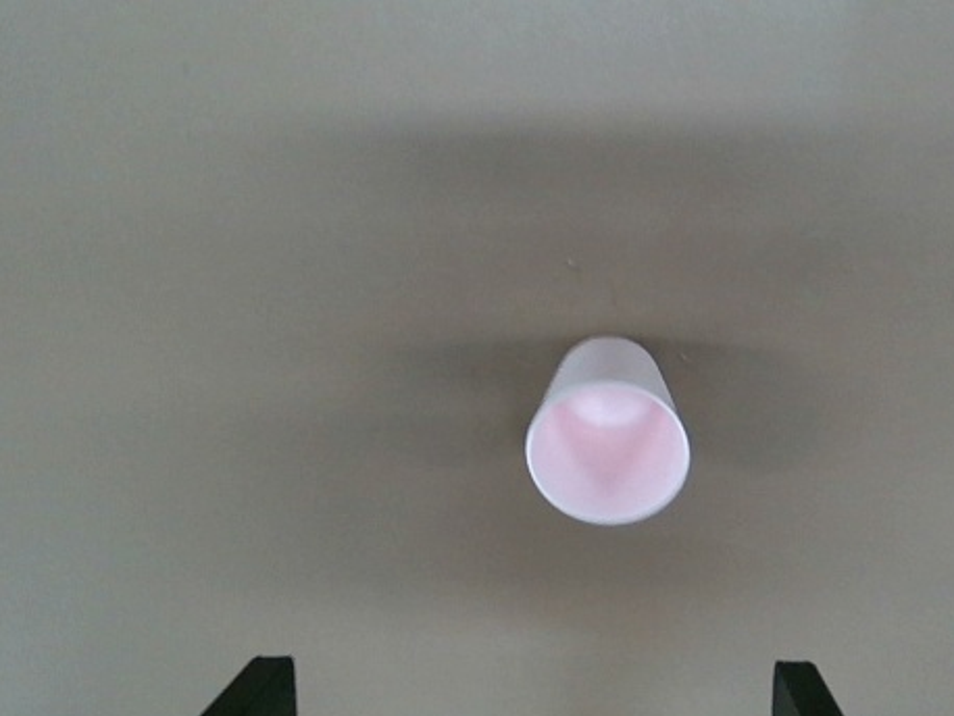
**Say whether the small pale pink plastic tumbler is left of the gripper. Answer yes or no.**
No.

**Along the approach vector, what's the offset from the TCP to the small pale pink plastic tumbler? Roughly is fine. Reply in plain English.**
The axial distance from the jaws to the small pale pink plastic tumbler is 252 mm.

